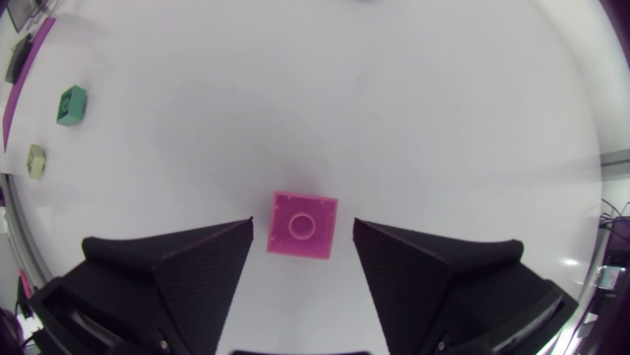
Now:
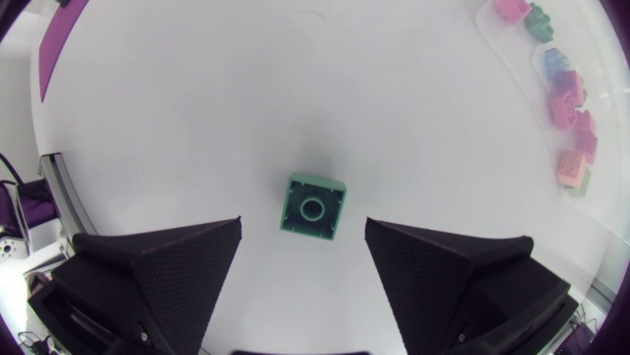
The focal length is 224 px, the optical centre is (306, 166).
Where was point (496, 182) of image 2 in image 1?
[191, 29]
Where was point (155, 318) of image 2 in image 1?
on the gripper
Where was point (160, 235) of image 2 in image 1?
on the gripper
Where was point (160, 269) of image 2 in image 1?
on the gripper
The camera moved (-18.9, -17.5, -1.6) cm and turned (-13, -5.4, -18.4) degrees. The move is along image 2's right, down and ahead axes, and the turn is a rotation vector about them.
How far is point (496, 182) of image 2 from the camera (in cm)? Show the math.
Match in image 1: (191, 29)
Lens distortion: too large to triangulate
Depth: about 13.0 cm
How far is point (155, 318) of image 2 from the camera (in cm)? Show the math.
Match in image 1: it moves with the camera, so can't triangulate
Depth: about 3.9 cm
